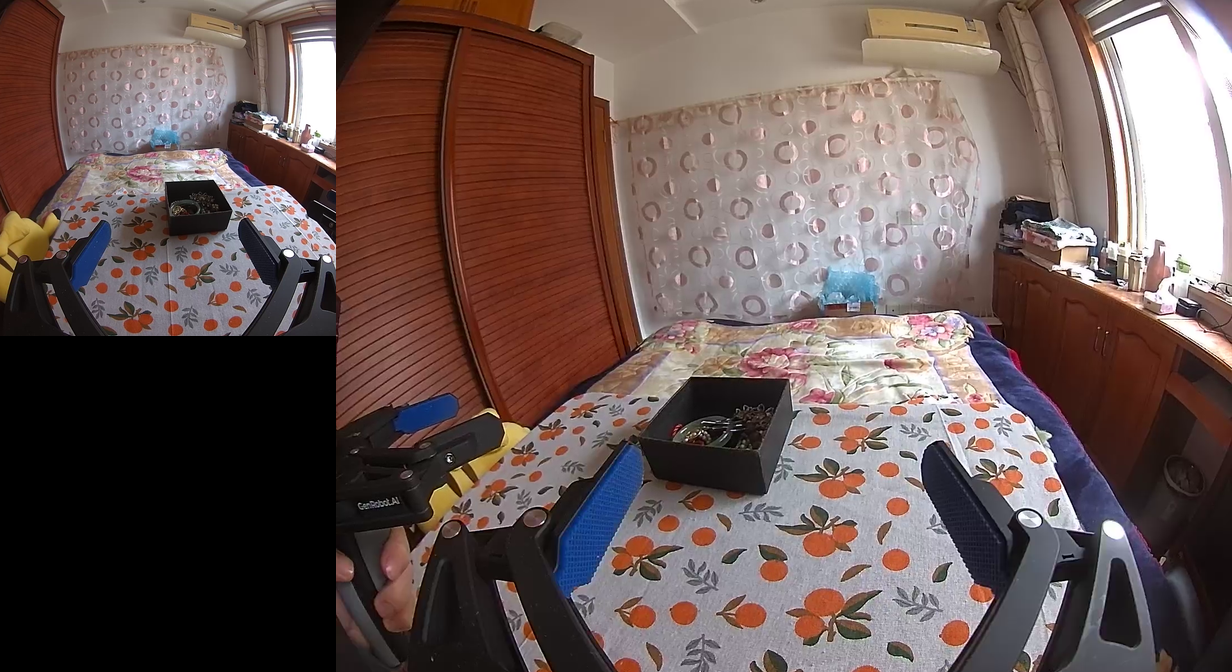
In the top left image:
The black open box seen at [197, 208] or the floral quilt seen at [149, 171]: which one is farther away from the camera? The floral quilt is deeper.
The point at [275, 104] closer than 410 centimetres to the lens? Yes.
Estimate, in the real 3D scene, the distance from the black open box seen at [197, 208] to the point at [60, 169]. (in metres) Somewhere around 1.221 metres.
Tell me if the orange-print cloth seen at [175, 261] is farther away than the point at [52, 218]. No.
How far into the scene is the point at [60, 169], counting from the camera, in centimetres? Depth: 110.5 centimetres.
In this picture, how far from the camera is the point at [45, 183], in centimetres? Approximately 86.8 centimetres.
